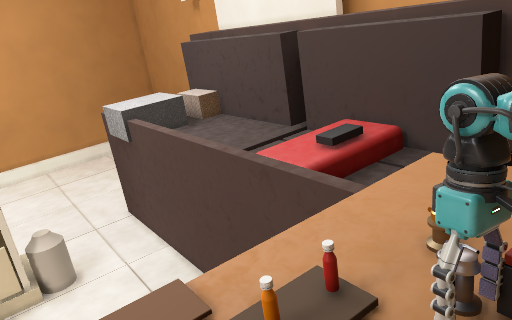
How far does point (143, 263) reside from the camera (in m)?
2.20

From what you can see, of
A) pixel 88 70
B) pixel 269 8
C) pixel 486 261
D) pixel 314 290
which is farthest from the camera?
pixel 88 70

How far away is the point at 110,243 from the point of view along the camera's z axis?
2.47m

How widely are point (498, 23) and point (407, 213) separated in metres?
0.80

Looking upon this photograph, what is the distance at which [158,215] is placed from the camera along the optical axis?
2.33m

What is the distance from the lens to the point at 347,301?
2.009 ft

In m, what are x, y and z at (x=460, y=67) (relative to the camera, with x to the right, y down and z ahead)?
(0.652, -0.295, 1.302)

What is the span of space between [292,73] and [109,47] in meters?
2.89

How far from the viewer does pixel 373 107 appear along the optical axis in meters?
1.63

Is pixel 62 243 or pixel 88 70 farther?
pixel 88 70

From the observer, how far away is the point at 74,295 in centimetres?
201.6

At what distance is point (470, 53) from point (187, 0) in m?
2.65

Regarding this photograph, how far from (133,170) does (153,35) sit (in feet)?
7.08

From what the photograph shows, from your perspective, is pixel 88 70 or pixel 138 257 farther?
pixel 88 70

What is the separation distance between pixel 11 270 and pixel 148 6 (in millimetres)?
2919

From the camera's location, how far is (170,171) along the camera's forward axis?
1.95 metres

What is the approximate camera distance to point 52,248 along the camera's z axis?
2.01 m

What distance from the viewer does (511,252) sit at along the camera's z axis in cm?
53.5

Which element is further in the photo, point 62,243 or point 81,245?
point 81,245

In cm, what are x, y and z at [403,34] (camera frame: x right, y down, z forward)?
(51.5, -43.8, 142.6)

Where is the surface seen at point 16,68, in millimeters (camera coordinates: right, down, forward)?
(-2223, -849, 3791)

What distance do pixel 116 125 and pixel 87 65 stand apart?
213.3 cm

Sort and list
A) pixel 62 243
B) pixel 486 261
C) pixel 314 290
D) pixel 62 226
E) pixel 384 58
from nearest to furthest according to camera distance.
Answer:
pixel 486 261 → pixel 314 290 → pixel 384 58 → pixel 62 243 → pixel 62 226
